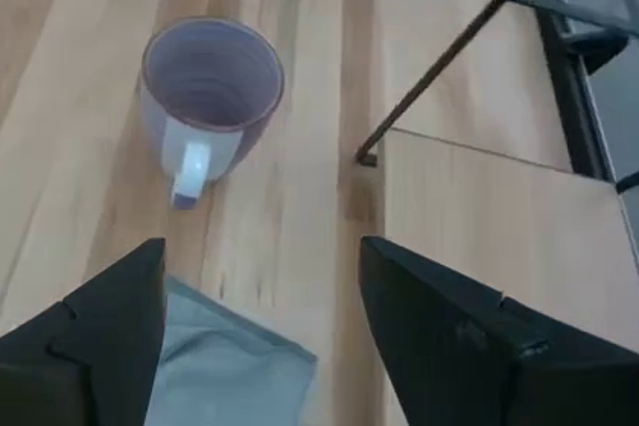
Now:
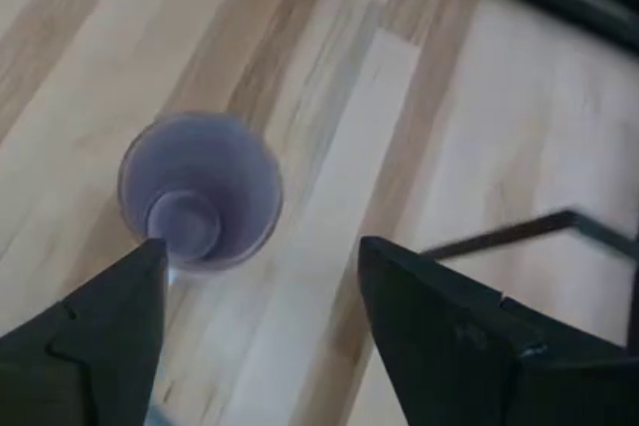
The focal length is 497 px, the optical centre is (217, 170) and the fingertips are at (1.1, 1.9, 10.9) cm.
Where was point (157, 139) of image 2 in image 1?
[163, 48]
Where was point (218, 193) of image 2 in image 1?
[224, 96]
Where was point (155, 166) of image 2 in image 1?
[168, 76]
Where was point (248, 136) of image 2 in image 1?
[241, 29]
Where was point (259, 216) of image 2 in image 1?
[264, 98]
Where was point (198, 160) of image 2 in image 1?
[199, 70]
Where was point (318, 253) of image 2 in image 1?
[311, 149]
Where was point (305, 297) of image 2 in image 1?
[313, 186]
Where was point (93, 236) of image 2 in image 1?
[115, 175]
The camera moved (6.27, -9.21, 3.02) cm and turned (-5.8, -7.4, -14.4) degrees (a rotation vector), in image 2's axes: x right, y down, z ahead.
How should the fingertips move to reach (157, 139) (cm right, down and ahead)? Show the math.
Same point in image 1: (163, 48)
Lens distortion: small
Corrected for the turn = (163, 48) rotated by (5.8, 7.4, 14.4) degrees = (265, -8)
Parallax in y = -8 − 139 = -147 px
Pixels from centre = -8 − 170 = -178 px
Depth = (focal length × move down − pixels from centre × move ahead) / parallax = (497 × (-9.21) − (-178) × 3.02) / (-147) = (-4577.37 − (-537.56)) / (-147) = -4039.81 / (-147) = 27.5 cm
Right of the camera = (x − centre x) × depth / focal length = (157 − 217) × 27.5 / 497 = -3.3 cm
Down from the camera = (y − centre y) × depth / focal length = (139 − 170) × 27.5 / 497 = -1.7 cm
From the fingertips = (right, down, depth) − fingertips = (-3.3, -1.7, 27.5) − (1.1, 1.9, 10.9) = (-4.4, -3.6, 16.6) cm
If I closed now, would that point be between the fingertips? no
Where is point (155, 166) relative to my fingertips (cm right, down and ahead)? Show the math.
Same point in image 1: (168, 76)
Lens distortion: small
Corrected for the turn = (168, 76) rotated by (5.8, 7.4, 14.4) degrees = (263, 22)
Parallax in y = 22 − 166 = -144 px
Pixels from centre = 22 − 170 = -148 px
Depth = (focal length × move down − pixels from centre × move ahead) / parallax = (497 × (-9.21) − (-148) × 3.02) / (-144) = (-4577.37 − (-446.96)) / (-144) = -4130.41 / (-144) = 28.7 cm
Right of the camera = (x − centre x) × depth / focal length = (155 − 217) × 28.7 / 497 = -3.6 cm
Down from the camera = (y − centre y) × depth / focal length = (166 − 170) × 28.7 / 497 = -0.2 cm
From the fingertips = (right, down, depth) − fingertips = (-3.6, -0.2, 28.7) − (1.1, 1.9, 10.9) = (-4.7, -2.1, 17.8) cm
If I closed now, would that point be between the fingertips? no
